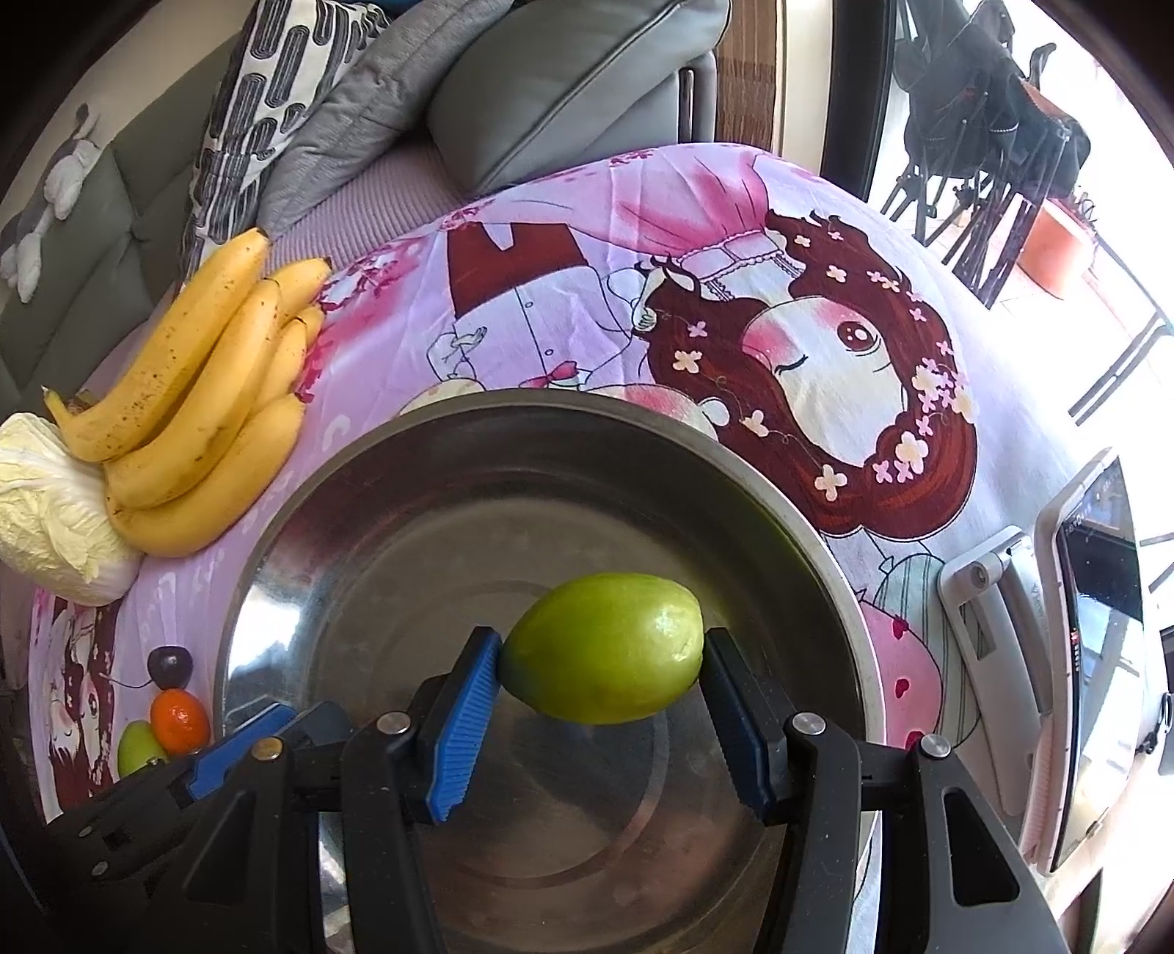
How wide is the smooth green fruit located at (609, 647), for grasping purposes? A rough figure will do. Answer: Approximately 2 in.
